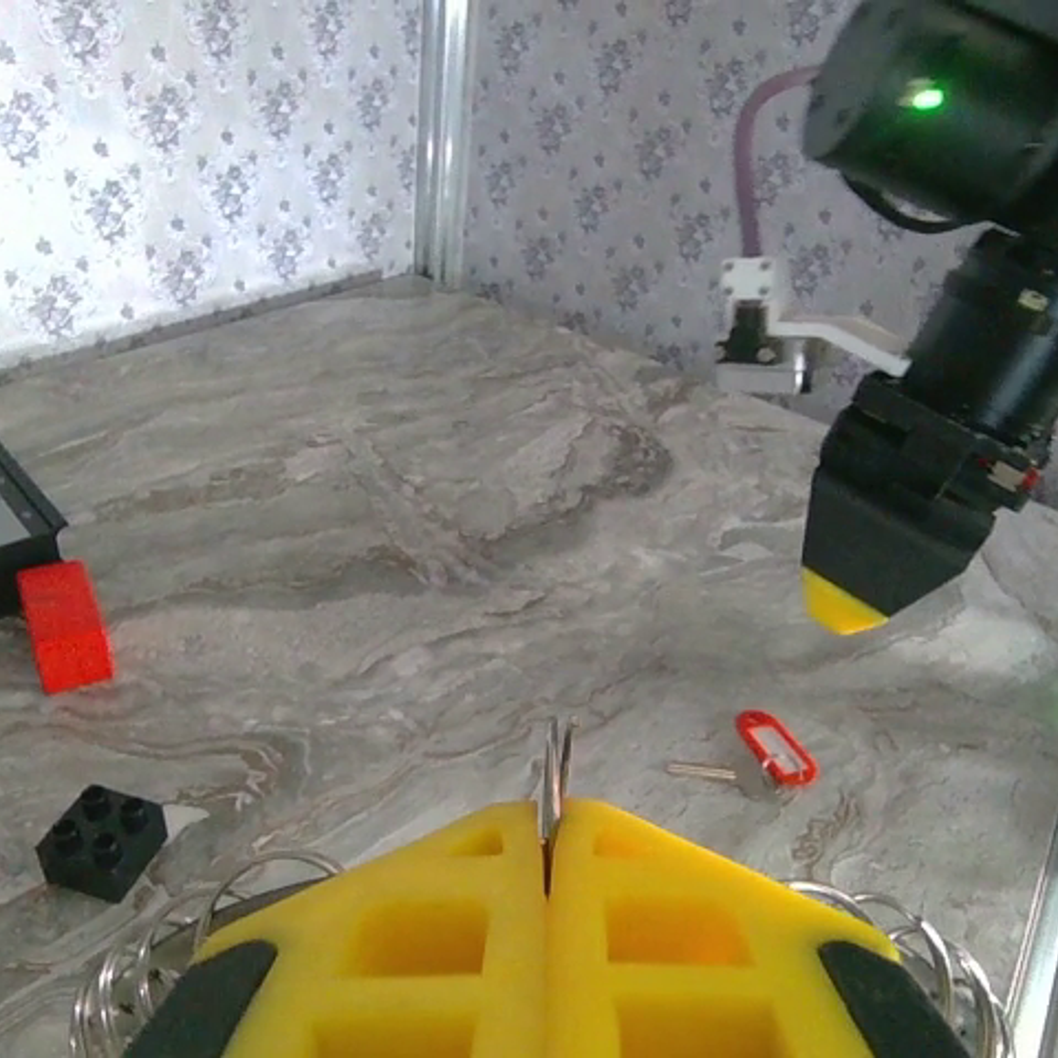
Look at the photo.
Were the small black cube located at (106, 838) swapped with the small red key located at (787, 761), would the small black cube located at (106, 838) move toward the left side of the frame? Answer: no
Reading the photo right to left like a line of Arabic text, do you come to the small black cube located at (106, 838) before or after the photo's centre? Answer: after
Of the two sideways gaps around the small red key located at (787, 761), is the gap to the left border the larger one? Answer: yes
